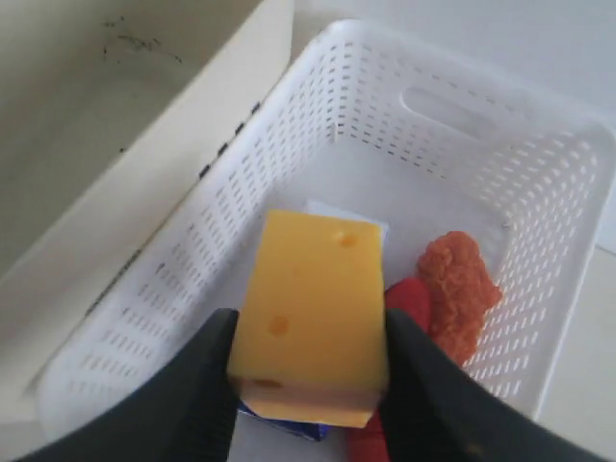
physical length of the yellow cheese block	5.3 cm
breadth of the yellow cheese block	3.3 cm
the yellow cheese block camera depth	11.1 cm
